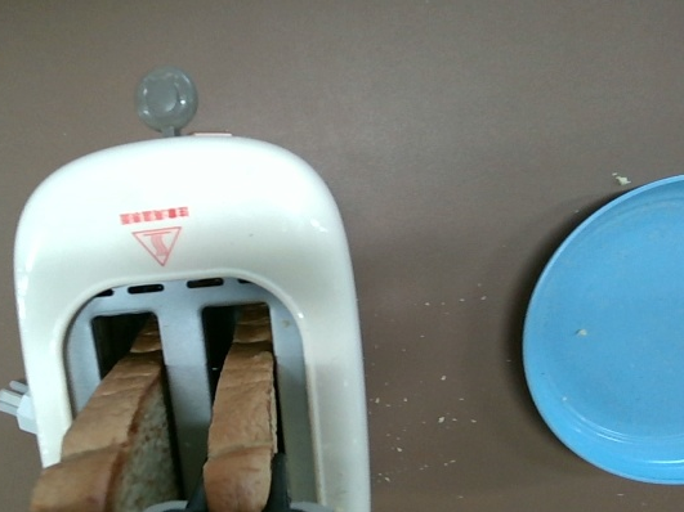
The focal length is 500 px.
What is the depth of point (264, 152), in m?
0.174
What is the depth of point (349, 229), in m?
0.329
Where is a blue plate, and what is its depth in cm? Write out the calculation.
Location: (604, 314)
Opposite edges: (603, 207), (603, 468)
Size in pixels = 468 - 207 = 261 px
Real size ~ 17.0 cm
Depth = focal length * real size / size in pixels = 500 * 17.0 / 261 = 32.6 cm
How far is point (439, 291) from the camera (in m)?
0.333
